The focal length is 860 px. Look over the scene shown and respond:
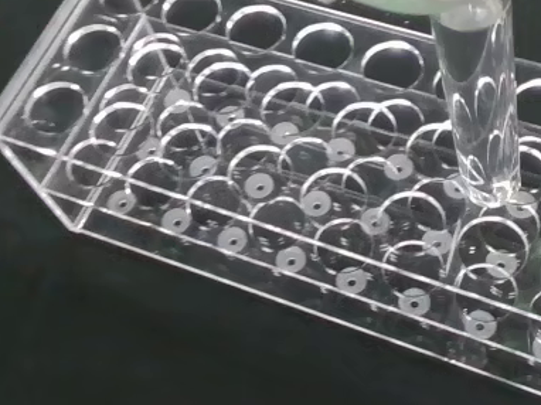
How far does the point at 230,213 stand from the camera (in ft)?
0.981

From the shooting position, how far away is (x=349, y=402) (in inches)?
11.41

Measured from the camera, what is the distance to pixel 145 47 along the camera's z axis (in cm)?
29.6

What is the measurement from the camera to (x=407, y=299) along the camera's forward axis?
293 mm

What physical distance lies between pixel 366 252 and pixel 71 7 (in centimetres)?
12.7

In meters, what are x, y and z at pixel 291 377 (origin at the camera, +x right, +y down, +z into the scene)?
(0.007, 0.060, 0.297)

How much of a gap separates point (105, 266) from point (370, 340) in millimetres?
102

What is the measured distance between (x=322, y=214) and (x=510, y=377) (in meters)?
0.083

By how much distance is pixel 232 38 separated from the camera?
0.969ft

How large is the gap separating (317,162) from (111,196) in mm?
82

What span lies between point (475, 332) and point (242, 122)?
108mm

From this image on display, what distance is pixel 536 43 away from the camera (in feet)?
1.128

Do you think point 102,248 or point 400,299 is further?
point 102,248

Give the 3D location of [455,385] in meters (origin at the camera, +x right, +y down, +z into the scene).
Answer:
(0.062, 0.062, 0.287)

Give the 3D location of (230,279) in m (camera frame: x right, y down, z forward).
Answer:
(-0.015, 0.028, 0.316)

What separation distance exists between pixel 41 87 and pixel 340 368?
0.135 meters

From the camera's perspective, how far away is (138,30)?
0.973 feet

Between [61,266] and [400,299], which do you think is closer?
[400,299]

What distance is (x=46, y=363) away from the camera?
31.3cm

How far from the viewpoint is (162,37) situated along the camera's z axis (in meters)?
0.298
